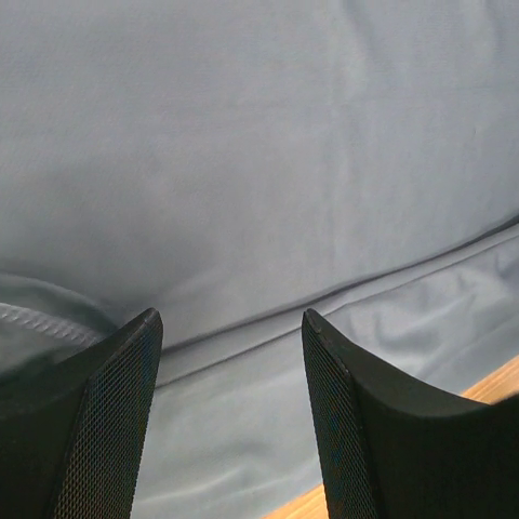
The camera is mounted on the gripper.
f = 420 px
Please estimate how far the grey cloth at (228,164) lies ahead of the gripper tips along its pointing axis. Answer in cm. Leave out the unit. 5.6
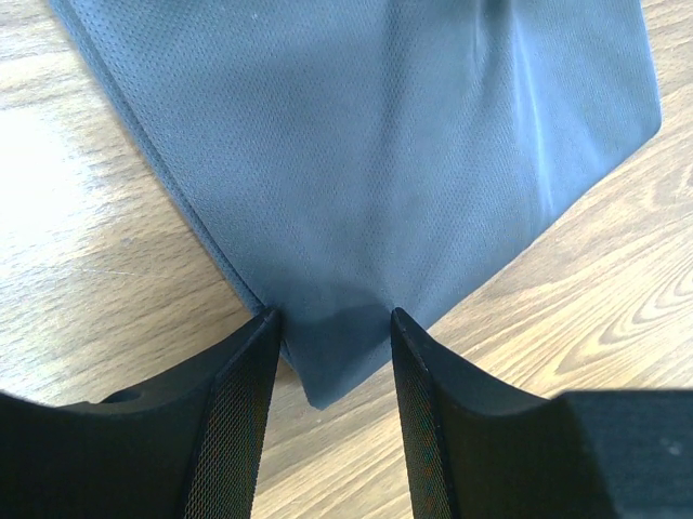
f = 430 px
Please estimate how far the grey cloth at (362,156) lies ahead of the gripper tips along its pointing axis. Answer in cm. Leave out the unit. 4.2
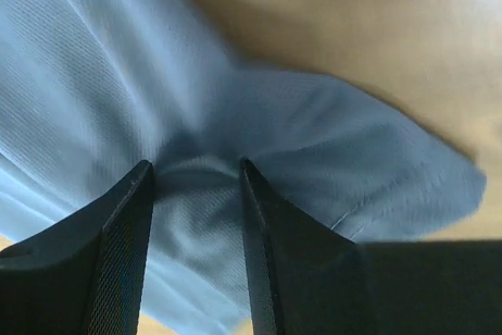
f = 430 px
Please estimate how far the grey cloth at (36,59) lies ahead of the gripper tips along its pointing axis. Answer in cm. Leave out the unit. 3.2
